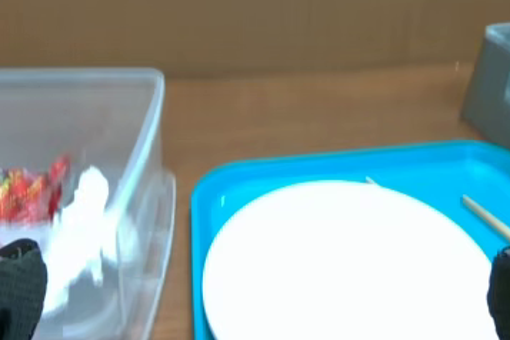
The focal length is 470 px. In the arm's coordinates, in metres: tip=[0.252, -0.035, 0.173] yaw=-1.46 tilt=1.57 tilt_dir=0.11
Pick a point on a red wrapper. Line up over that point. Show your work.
Red wrapper: at (13, 195)
Spot straight below the gripper: below the image
Gap right in the image: about -0.160 m
Gap up in the image: about 0.168 m
Image right, in the arm's axes = (cos(yaw), sin(yaw)) = (cos(-1.46), sin(-1.46)) = (0.111, -0.994)
Image up, in the arm's axes = (-sin(yaw), cos(yaw)) = (0.994, 0.111)
Move = gap right * image right + gap up * image up = -0.160 * (0.111, -0.994) + 0.168 * (0.994, 0.111) = (0.149, 0.178) m
New position = tip + move = (0.252, -0.035) + (0.149, 0.178) = (0.401, 0.143) m
Length of the move = sqrt(0.149^2 + 0.178^2) = 0.232 m
Lined up to begin with (within 0.02 m)? 0.232 >= 0.02, so no
